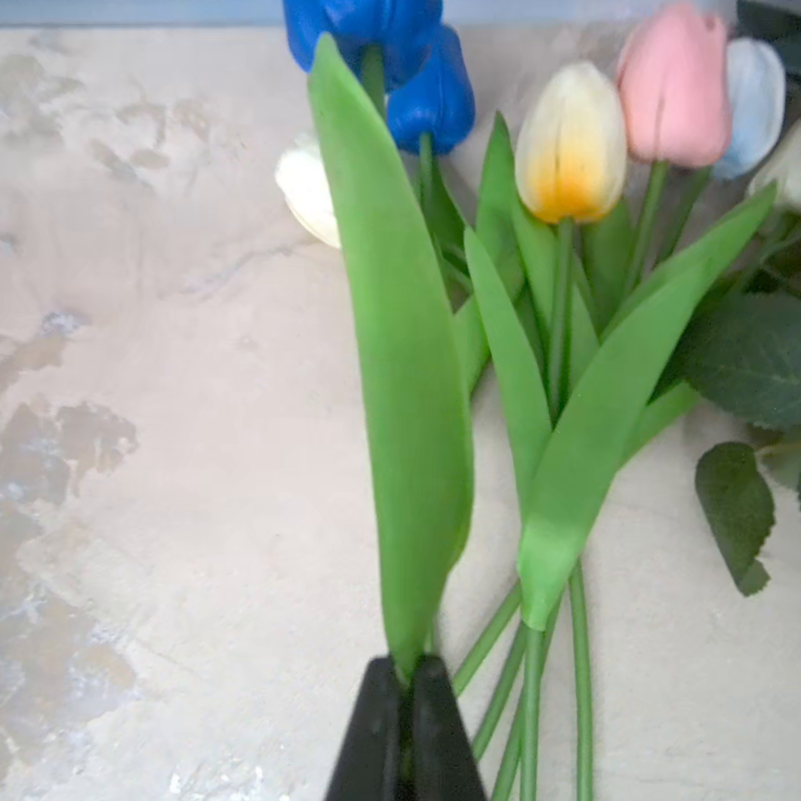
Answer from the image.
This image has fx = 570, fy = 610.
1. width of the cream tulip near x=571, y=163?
3.2 cm
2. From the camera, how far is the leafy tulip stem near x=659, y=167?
18.0 cm
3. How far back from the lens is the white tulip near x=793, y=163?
18.3 cm
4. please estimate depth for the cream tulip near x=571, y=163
16.8 cm
